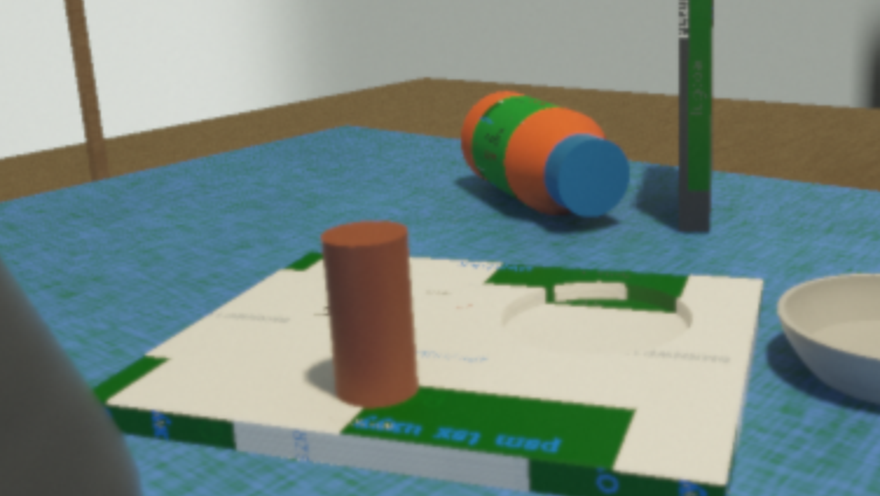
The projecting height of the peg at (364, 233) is 38 millimetres.
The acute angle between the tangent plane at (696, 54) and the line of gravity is 0°.
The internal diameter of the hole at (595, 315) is 52 millimetres.
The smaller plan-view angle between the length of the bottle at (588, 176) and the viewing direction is 17°.
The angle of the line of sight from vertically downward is 72°.
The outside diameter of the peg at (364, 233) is 20 millimetres.
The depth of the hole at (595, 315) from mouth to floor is 5 millimetres.
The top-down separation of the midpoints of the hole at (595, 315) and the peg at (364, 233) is 68 millimetres.
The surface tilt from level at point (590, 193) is 90°.
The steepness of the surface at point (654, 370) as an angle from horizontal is 0°.
